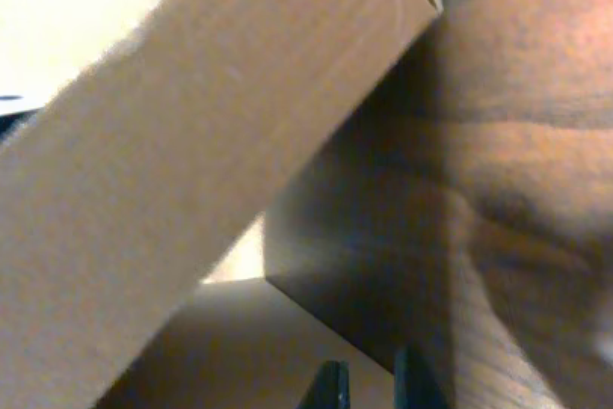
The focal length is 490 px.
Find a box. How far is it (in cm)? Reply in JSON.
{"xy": [49, 267], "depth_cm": 7.6}
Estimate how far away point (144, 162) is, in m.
0.081
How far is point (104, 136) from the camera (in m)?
0.078
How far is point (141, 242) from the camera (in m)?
0.083
